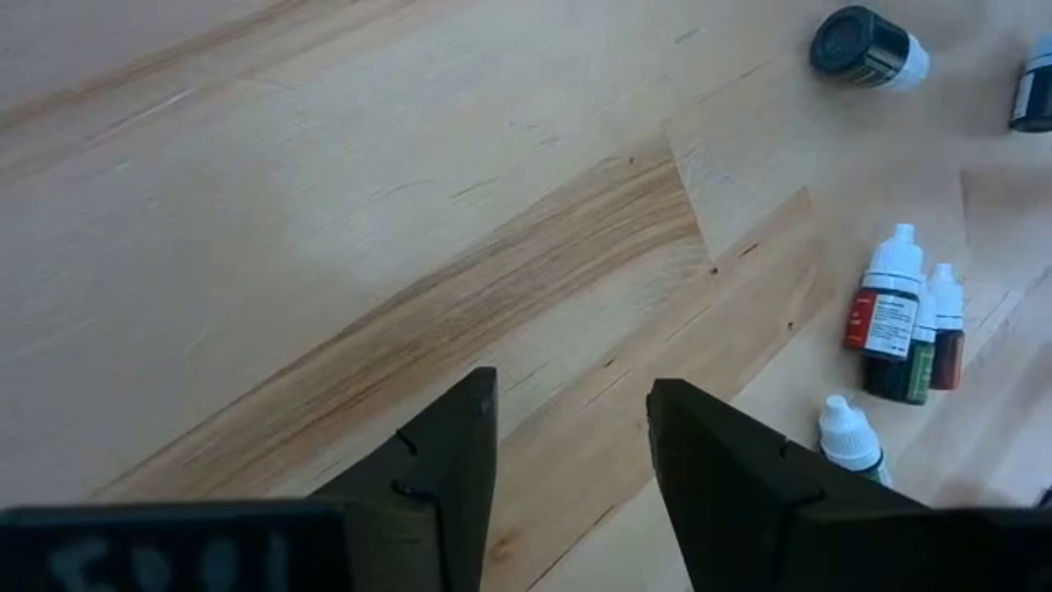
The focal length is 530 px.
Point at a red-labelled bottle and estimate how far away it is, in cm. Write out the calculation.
Pixel: (881, 318)
Endpoints: (874, 356), (902, 224)
Span in the image = √((902 − 874)² + (356 − 224)²) = 135 px
Physical span ≈ 4.8 cm
Depth = focal length × physical span ÷ span in the image = 530 × 4.8 ÷ 135 = 18.8 cm
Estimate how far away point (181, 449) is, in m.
0.095
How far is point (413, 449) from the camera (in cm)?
7.0
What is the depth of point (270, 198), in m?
0.097
